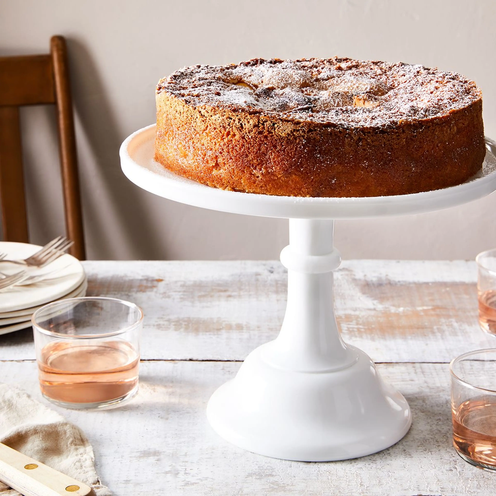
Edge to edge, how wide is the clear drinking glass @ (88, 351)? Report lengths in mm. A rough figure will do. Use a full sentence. The real-world width of the clear drinking glass @ (88, 351) is close to 85 millimeters.
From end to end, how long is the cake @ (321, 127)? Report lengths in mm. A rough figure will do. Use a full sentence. The maximum extent of the cake @ (321, 127) is roughly 222 millimeters.
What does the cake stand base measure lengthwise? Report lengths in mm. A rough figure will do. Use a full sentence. Measured end to end, the cake stand base is approximately 149 millimeters.
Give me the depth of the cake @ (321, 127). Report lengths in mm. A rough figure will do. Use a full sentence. From the lens, the cake @ (321, 127) is about 695 millimeters away.
